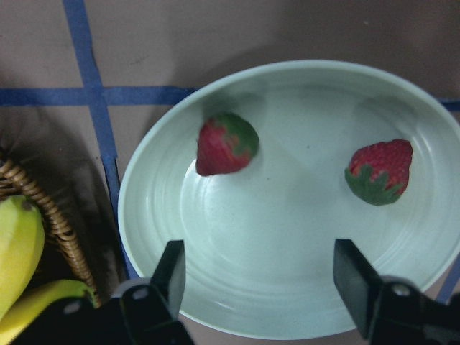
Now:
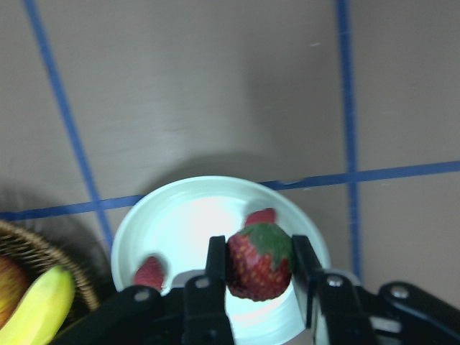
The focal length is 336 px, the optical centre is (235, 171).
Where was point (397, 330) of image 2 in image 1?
on the gripper
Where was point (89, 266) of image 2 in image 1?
[69, 196]
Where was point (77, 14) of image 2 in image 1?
out of view
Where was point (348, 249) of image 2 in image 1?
out of view
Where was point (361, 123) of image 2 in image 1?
out of view
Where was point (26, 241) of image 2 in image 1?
out of view
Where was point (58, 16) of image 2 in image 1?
out of view
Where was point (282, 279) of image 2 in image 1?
moved
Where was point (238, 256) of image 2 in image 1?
moved
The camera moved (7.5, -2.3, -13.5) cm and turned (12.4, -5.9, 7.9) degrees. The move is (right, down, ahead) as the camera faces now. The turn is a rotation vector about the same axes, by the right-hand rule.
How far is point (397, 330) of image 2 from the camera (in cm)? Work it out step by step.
In image 1: it moves with the camera, so can't triangulate
Depth ≈ 9.8 cm
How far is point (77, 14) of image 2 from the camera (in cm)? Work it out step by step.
In image 1: out of view, so can't triangulate
Depth ≈ 26.4 cm
